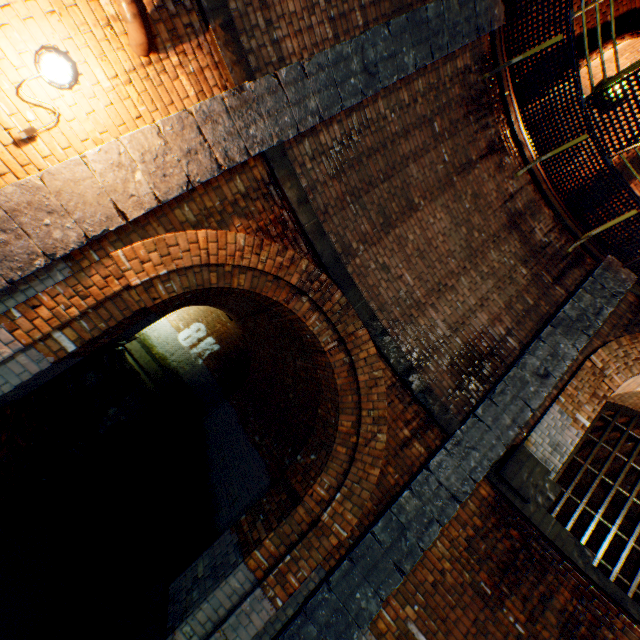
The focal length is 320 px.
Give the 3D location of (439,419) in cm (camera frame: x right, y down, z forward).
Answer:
(183, 152, 490)

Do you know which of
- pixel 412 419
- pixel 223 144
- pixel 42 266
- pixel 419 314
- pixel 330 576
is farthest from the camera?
pixel 419 314

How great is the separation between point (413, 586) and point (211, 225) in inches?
209

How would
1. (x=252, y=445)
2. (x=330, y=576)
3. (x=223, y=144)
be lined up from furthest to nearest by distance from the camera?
(x=252, y=445), (x=330, y=576), (x=223, y=144)

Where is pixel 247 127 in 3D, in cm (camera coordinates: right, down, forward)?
(-84, -222, 369)

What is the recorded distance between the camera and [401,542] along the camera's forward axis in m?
4.20

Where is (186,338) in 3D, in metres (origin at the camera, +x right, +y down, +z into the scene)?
(-7.49, 1.04, 17.95)

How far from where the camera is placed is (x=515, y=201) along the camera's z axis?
249 inches

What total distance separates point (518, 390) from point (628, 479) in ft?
25.7

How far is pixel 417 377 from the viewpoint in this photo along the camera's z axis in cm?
498

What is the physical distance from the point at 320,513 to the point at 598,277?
261 inches

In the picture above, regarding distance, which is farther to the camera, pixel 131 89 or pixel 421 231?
pixel 421 231

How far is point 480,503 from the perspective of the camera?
4.66m

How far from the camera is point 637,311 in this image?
20.4ft

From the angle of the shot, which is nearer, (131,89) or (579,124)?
(131,89)

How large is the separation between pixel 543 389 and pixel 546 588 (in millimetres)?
2686

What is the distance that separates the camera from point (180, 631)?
373 centimetres

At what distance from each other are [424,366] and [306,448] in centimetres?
233

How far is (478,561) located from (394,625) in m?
1.38

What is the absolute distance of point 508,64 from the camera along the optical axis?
18.5ft

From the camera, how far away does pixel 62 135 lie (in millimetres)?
2980

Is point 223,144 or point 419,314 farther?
point 419,314

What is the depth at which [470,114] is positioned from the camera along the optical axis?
227 inches
